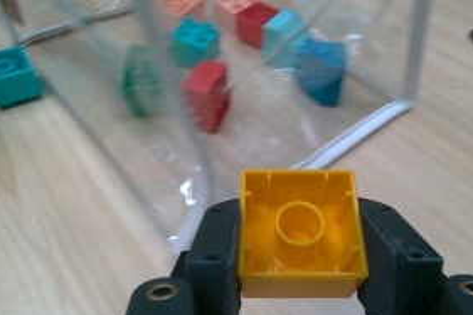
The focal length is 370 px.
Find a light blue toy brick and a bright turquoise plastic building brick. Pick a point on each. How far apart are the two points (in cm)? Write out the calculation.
Light blue toy brick: at (5, 76), depth ≈ 22.7 cm
Bright turquoise plastic building brick: at (283, 27), depth ≈ 26.4 cm
Difference across the image ≈ 18.2 cm
Depth difference = 26.4 − 22.7 = 3.7 cm
Straight-line distance = √(difference across the image² + depth difference²) = √(18.2² + 3.7²) = 18.6 cm
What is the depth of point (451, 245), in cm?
19.9
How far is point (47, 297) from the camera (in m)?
0.169
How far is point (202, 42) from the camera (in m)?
0.266
